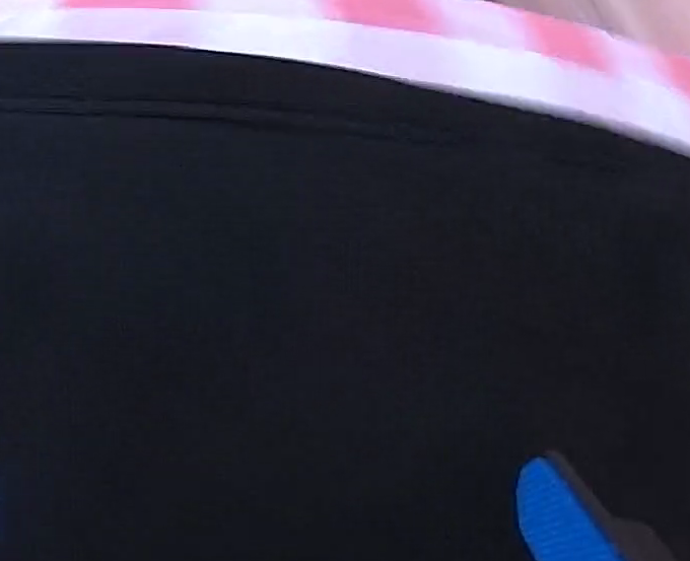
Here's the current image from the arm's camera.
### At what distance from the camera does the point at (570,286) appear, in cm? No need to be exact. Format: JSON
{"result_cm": 23}

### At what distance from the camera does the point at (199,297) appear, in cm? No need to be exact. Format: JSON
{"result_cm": 18}

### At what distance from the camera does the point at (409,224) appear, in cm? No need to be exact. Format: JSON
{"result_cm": 21}

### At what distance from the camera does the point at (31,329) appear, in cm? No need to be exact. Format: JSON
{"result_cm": 16}

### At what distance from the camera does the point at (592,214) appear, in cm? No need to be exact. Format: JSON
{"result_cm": 25}

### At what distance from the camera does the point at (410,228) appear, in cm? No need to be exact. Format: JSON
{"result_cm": 21}

